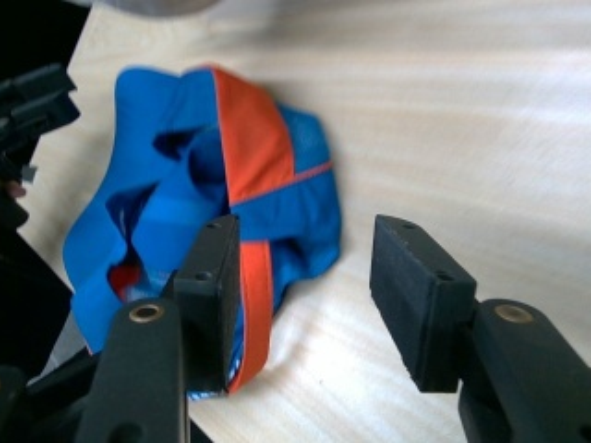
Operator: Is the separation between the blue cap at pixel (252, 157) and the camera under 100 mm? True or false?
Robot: false
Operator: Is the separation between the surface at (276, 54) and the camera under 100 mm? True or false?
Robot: false
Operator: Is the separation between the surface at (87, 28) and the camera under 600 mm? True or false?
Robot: true
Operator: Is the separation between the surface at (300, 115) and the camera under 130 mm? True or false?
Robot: false
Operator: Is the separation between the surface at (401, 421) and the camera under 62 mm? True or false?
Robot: false
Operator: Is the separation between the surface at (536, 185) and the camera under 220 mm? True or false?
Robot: true
